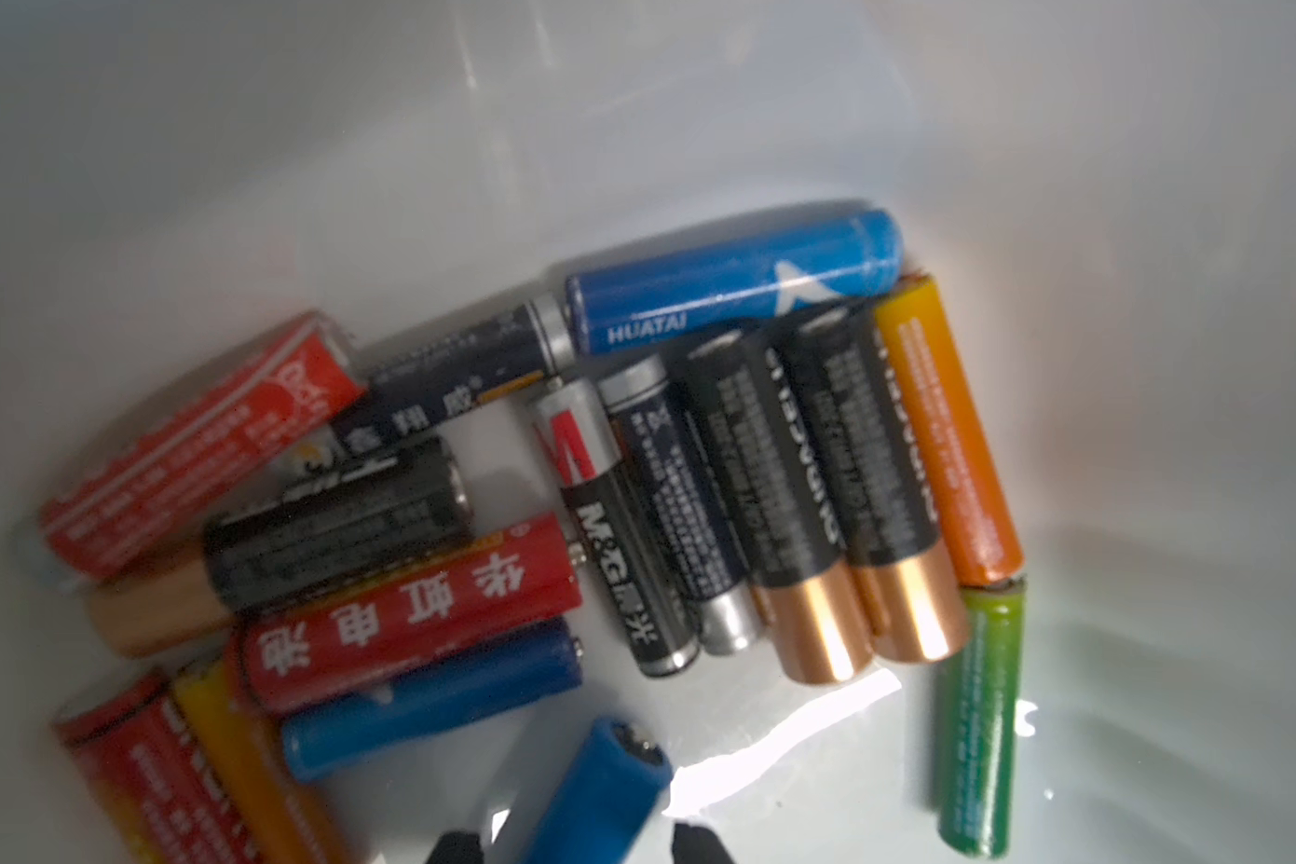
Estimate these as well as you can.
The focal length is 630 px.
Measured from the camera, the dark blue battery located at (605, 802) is 9cm away.
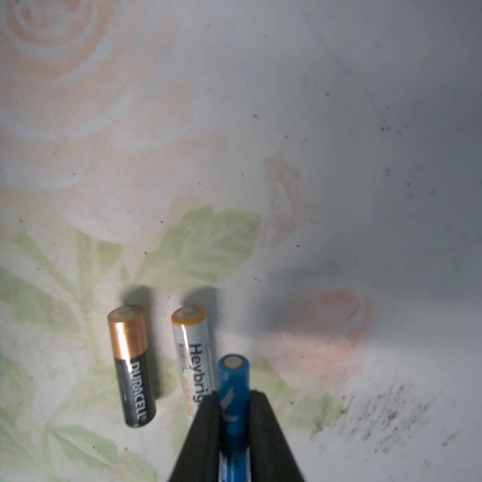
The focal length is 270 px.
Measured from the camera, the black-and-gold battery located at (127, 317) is 11cm away.
